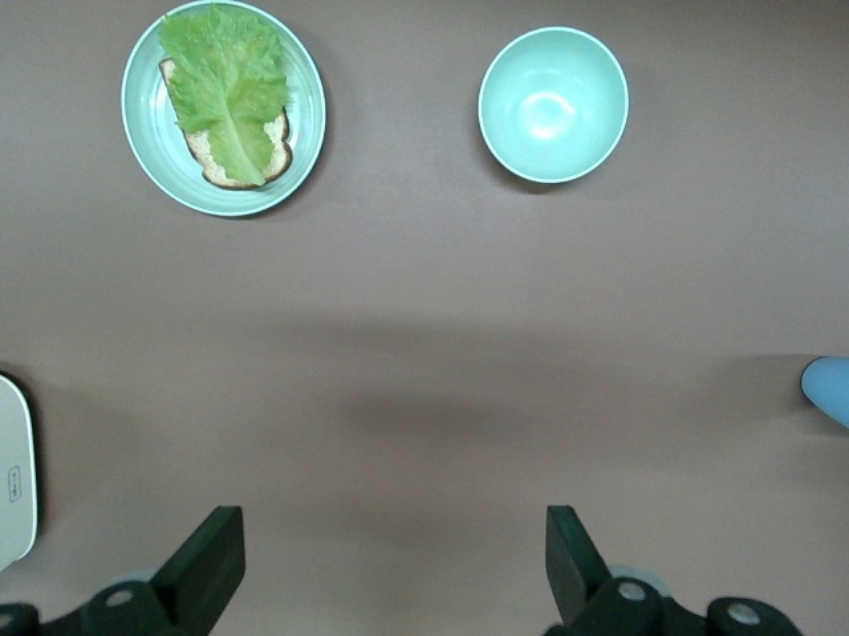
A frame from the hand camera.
The span of the pale green bowl @ (552, 102) from edge to edge is 13.5 cm.
The camera's distance to the green plate @ (157, 142) comes out to 51.6 cm.
In this image, the depth of the pale green bowl @ (552, 102) is roughly 50.3 cm.
